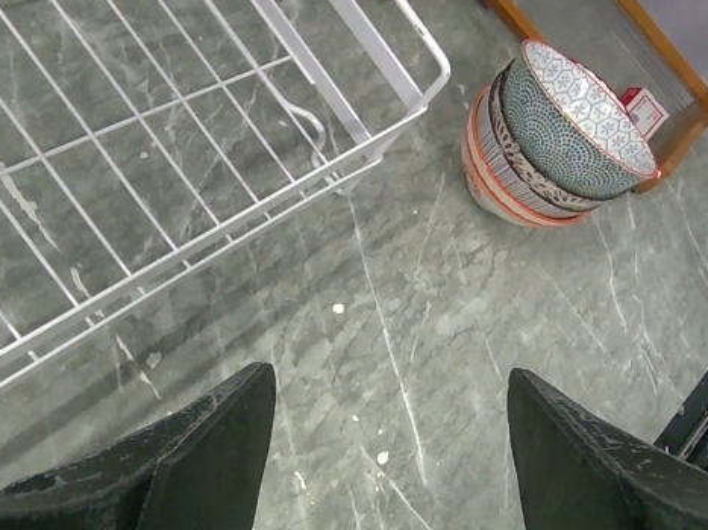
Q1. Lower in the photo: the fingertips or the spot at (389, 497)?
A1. The spot at (389, 497).

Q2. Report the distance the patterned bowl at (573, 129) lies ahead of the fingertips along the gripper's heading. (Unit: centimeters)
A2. 20.4 centimeters.

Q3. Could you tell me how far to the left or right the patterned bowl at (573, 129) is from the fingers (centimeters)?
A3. Right: 9.5 centimeters.

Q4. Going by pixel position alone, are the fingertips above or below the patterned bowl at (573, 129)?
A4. Below.

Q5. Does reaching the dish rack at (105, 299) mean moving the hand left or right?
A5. Left.

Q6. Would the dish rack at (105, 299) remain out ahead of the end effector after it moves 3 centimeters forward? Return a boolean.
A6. True

